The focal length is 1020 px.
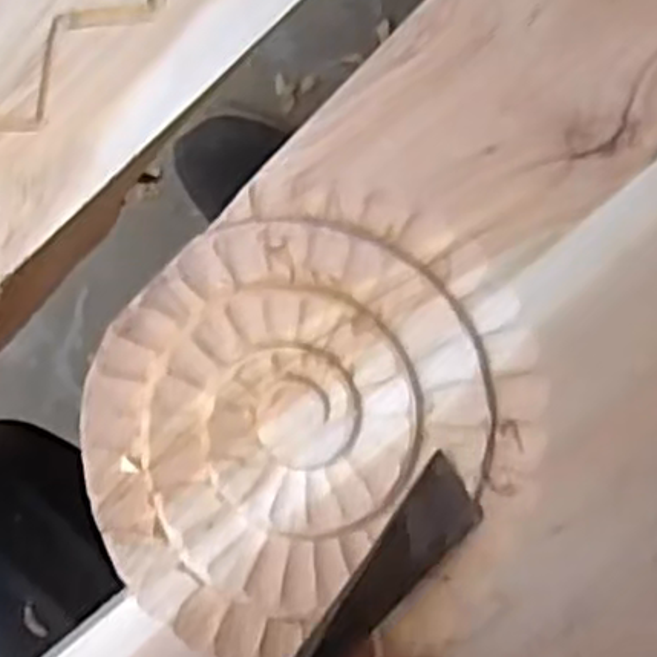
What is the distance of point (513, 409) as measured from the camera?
0.273 m

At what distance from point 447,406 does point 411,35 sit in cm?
9.9

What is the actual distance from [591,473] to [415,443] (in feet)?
0.144

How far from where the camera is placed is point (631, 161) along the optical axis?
0.265 metres

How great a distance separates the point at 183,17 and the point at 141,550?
145 millimetres

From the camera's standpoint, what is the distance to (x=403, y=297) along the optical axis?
0.273 meters

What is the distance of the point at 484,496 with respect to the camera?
27.6 centimetres

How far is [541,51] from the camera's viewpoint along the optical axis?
26.6cm

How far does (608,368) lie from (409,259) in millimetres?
57

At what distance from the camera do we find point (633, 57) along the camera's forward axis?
0.264 meters

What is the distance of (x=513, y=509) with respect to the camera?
0.272 m

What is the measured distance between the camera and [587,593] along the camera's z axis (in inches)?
10.68

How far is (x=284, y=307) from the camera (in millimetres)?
274

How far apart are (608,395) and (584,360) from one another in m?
0.010

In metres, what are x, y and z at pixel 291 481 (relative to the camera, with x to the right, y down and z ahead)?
(-0.010, 0.040, 0.278)

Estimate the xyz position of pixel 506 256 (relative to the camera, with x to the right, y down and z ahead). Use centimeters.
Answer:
(4.6, -1.9, 26.8)

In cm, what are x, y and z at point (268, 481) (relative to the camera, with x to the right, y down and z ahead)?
(-1.6, 4.0, 27.8)

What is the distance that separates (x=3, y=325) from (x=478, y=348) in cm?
14.5
